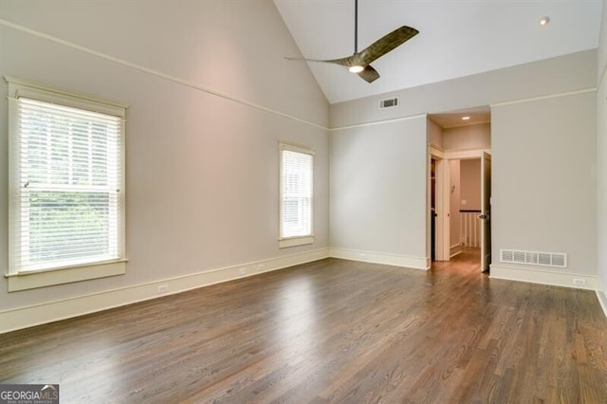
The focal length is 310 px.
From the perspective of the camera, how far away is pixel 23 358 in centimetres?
254

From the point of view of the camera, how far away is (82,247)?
3529mm

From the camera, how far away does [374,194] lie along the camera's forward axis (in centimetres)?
670

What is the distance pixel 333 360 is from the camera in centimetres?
254

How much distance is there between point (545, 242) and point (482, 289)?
1.42 m

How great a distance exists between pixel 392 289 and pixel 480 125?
437 centimetres

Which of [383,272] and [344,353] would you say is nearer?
[344,353]

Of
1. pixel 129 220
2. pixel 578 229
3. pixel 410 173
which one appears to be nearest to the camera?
pixel 129 220

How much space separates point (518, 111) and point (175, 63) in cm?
547

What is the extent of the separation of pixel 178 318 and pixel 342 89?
221 inches

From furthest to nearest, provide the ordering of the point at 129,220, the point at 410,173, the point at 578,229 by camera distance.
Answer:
the point at 410,173 > the point at 578,229 > the point at 129,220

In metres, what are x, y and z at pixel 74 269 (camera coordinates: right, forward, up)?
(-2.54, 3.45, -0.75)

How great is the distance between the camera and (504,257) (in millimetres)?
5344

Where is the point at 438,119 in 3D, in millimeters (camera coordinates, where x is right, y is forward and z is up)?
(2786, 6395, 1710)

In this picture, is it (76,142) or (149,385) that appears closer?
(149,385)

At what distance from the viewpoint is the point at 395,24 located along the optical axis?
532 centimetres

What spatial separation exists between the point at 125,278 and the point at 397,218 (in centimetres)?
488

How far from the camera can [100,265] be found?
3627 millimetres

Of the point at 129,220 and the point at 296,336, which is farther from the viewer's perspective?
the point at 129,220

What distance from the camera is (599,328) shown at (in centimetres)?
321

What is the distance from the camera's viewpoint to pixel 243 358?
2564 millimetres

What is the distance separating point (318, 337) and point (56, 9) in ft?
14.3

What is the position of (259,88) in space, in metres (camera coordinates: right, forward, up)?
(-0.80, 5.64, 2.06)
